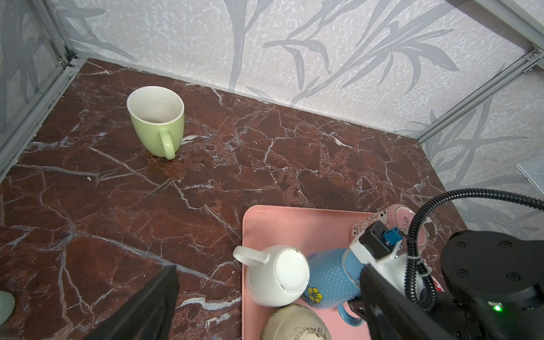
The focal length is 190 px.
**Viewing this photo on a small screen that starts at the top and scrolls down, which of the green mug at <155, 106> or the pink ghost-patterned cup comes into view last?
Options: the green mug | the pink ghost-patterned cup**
the pink ghost-patterned cup

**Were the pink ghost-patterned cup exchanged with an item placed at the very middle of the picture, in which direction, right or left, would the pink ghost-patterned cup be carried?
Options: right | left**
left

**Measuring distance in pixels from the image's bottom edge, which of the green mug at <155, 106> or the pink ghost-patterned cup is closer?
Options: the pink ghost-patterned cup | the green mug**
the pink ghost-patterned cup

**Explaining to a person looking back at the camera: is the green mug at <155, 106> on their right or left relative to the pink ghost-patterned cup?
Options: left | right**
right

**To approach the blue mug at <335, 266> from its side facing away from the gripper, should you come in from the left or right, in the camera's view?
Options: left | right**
right

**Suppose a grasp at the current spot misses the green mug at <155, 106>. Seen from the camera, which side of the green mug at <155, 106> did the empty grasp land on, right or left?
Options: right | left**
right

